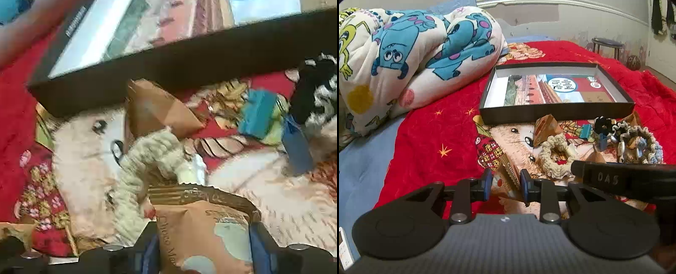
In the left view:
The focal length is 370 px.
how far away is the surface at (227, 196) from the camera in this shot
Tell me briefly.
The depth is 133 mm.
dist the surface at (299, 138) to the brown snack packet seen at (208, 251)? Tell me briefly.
Approximately 77 mm.
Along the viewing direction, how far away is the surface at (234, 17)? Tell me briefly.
It's roughly 286 mm from the lens.
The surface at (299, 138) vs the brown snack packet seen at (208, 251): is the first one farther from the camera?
Yes.
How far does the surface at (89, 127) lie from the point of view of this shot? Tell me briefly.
Depth: 286 mm.
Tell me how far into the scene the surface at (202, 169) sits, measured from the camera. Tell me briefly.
197 mm.
